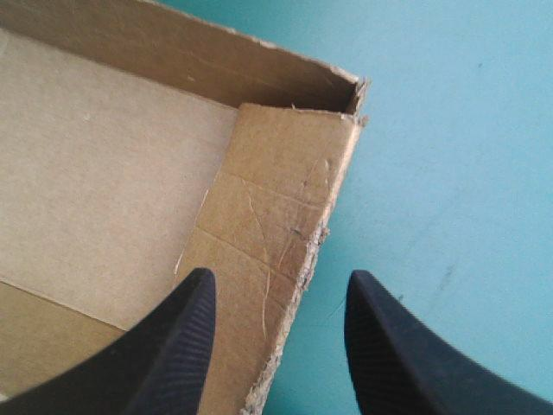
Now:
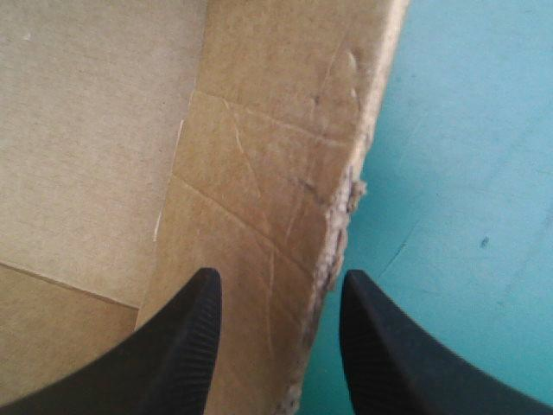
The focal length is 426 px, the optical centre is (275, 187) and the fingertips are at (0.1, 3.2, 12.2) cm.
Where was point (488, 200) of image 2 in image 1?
[404, 268]
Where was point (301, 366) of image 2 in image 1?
[284, 334]
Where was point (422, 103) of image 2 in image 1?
[364, 197]
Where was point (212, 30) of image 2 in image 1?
[238, 135]
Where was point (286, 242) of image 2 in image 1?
[279, 264]
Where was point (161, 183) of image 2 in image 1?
[173, 235]
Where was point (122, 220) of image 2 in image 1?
[137, 261]
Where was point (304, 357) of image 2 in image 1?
[287, 328]
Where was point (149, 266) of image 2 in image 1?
[154, 300]
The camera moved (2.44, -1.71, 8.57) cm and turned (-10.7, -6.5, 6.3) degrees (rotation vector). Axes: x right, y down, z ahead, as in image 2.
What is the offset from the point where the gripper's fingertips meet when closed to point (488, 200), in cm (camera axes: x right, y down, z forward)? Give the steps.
Same point in image 1: (404, 268)
Lens distortion: small
Without the rotation = (404, 268) rotated by (10.7, 6.5, -6.3) degrees = (461, 172)
Shift in y = 172 - 200 = -28 px
Pixels from centre = 172 - 187 = -15 px
Depth = (focal length * move down - pixels from centre * move ahead) / shift = (426 * (-1.71) - (-15) * 8.57) / (-28) = (-728.46 - (-128.55)) / (-28) = -599.91 / (-28) = 21.4 cm
Right of the camera = (x - centre x) * depth / focal length = (488 - 275) * 21.4 / 426 = 10.7 cm
Down from the camera = (y - centre y) * depth / focal length = (200 - 187) * 21.4 / 426 = 0.7 cm
From the fingertips = (right, down, depth) - fingertips = (10.7, 0.7, 21.4) - (0.1, 3.2, 12.2) = (10.6, -2.5, 9.2) cm
Would closing now pinch that exact spot? no
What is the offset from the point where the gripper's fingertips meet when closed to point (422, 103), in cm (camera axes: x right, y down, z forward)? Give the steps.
Same point in image 1: (364, 197)
Lens distortion: small
Without the rotation = (364, 197) rotated by (10.7, 6.5, -6.3) degrees = (414, 103)
Shift in x = 414 - 422 = -8 px, too small to triangulate
Estimated depth ≈ 20.7 cm
Right of the camera = (x - centre x) * depth / focal length = (422 - 275) * 20.7 / 426 = 7.1 cm
Down from the camera = (y - centre y) * depth / focal length = (103 - 187) * 20.7 / 426 = -4.1 cm
From the fingertips = (right, down, depth) - fingertips = (7.1, -4.1, 20.7) - (0.1, 3.2, 12.2) = (7.0, -7.3, 8.5) cm
Would closing now pinch that exact spot? no
